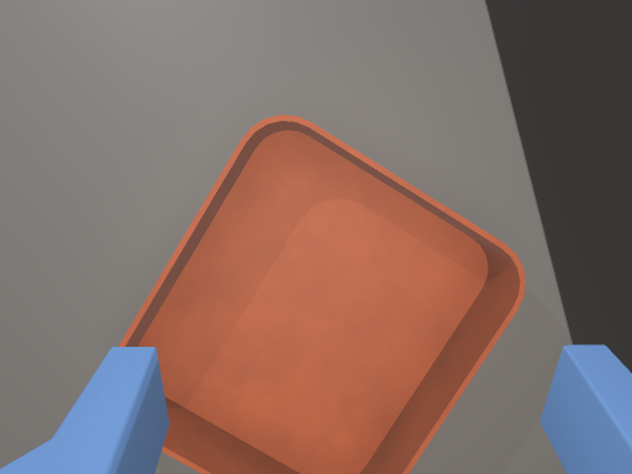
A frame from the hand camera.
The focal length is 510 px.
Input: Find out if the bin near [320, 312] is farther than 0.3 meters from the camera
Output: Yes
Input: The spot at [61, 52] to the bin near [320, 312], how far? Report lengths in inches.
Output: 12.0 inches
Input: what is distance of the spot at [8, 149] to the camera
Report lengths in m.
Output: 0.427 meters
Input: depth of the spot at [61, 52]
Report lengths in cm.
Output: 41.9 centimeters
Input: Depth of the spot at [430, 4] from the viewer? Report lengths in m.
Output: 0.421 meters
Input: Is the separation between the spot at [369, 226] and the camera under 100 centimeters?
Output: Yes
